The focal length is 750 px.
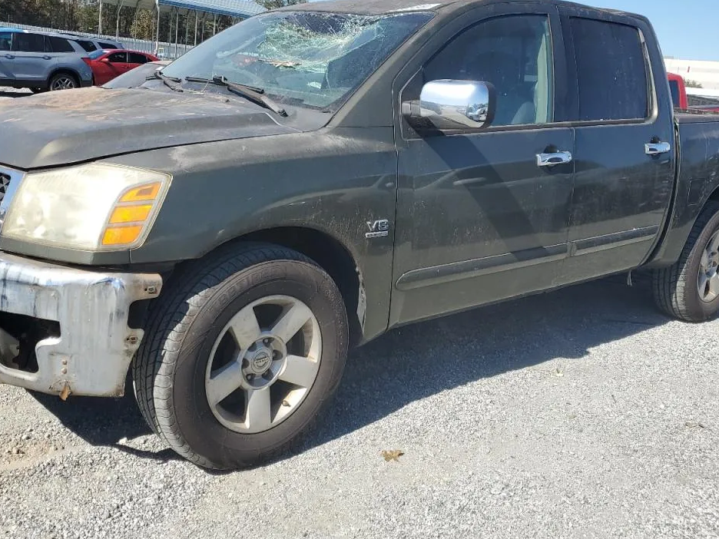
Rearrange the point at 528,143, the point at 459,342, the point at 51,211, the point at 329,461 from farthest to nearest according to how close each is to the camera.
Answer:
the point at 459,342, the point at 528,143, the point at 329,461, the point at 51,211

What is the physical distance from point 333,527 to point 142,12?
5031cm

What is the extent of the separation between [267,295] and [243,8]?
105 feet

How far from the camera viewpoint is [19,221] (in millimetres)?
2385

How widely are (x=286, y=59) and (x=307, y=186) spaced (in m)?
0.96

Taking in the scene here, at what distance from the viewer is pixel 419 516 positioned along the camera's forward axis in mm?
2637

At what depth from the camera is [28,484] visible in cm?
261

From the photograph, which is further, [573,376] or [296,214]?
[573,376]

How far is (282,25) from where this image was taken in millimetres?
3739

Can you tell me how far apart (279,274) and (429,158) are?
86 cm

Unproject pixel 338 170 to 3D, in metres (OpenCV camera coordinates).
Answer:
(-0.08, -0.37, 2.81)

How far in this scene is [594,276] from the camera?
4.12 m

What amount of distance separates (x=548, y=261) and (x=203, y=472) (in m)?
1.96

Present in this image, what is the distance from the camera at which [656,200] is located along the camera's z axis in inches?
167

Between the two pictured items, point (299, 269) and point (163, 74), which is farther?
point (163, 74)

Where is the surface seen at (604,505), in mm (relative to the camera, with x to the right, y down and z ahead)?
(901, 870, 2798)

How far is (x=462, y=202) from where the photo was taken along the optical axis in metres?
3.21

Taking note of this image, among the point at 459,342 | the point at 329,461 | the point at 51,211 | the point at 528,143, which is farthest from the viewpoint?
the point at 459,342

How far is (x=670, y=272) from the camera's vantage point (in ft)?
15.9

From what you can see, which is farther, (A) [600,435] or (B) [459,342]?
(B) [459,342]

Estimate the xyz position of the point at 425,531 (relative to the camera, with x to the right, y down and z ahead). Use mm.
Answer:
(221, 885, 2558)

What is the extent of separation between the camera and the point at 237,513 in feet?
8.41

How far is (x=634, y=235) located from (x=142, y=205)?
2.88m
